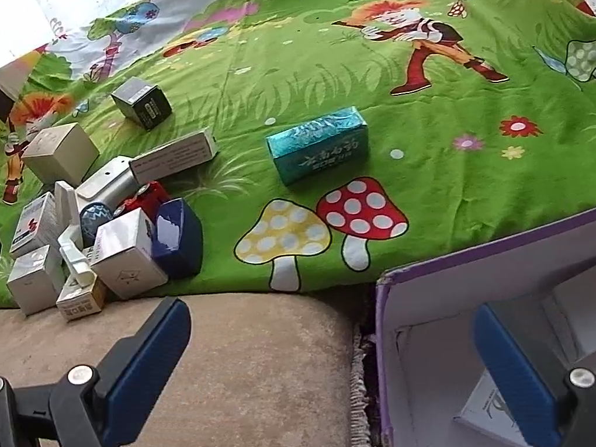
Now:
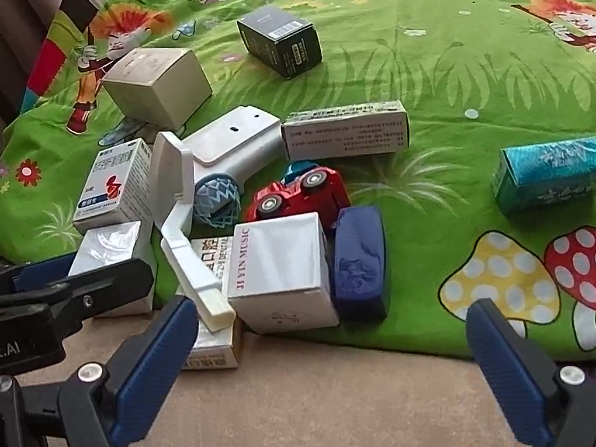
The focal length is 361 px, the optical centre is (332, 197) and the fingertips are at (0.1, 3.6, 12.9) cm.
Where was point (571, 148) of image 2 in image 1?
[323, 121]
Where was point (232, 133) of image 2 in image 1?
[106, 176]
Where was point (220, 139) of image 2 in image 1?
[99, 182]
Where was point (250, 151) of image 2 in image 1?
[117, 185]
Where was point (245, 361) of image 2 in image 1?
[107, 308]
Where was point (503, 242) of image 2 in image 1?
[283, 205]
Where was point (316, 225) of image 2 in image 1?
[140, 214]
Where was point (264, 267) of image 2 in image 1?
[111, 245]
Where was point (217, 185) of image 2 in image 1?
[94, 210]
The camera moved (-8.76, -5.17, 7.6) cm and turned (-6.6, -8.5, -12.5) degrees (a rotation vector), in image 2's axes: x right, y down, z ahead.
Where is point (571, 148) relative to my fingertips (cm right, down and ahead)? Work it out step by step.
Match in image 1: (323, 121)
Lens distortion: too large to triangulate
Depth ≈ 16.8 cm
Right of the camera ≈ 13.3 cm
Down from the camera ≈ -2.7 cm
Offset = (right, down, depth) - fingertips = (13.3, -2.7, 16.8) - (0.1, 3.6, 12.9) = (13.2, -6.3, 3.9) cm
Is that point where the fingertips would close? no
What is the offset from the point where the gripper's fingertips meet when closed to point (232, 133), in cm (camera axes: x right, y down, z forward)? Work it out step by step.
Match in image 1: (106, 176)
Lens distortion: too large to triangulate
Depth ≈ 23.4 cm
Right of the camera ≈ -6.8 cm
Down from the camera ≈ -4.3 cm
Offset = (right, down, depth) - fingertips = (-6.8, -4.3, 23.4) - (0.1, 3.6, 12.9) = (-6.9, -7.9, 10.5) cm
Is that point where the fingertips would close? no
